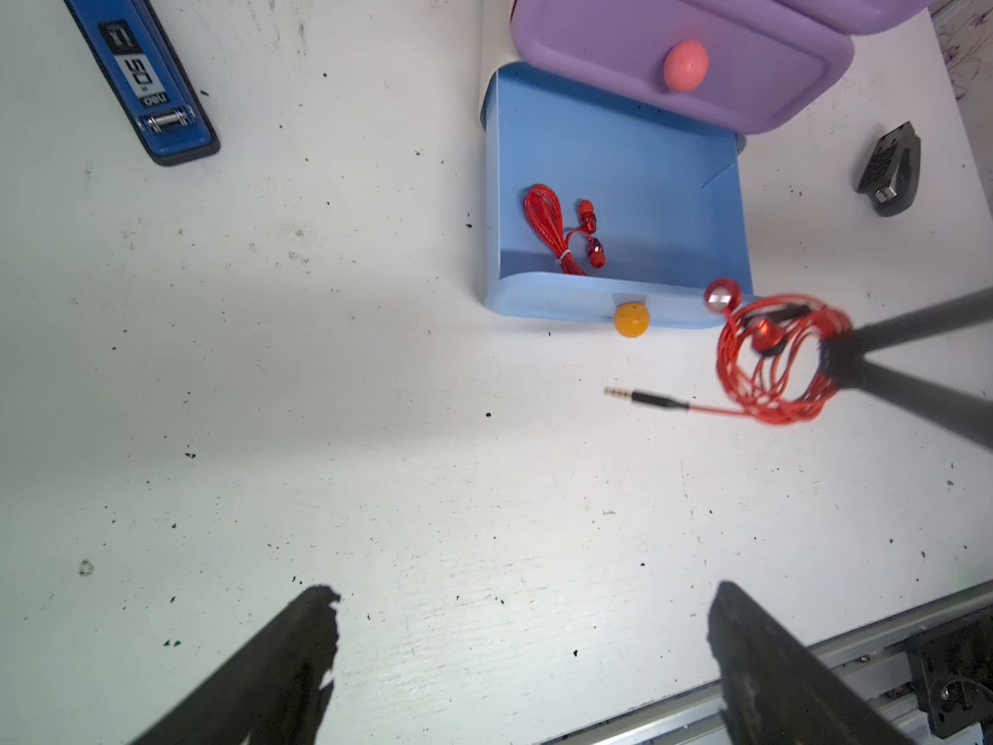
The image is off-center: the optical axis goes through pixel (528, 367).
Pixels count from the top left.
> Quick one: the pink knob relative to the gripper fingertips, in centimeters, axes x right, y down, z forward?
9.1, -20.8, 13.8
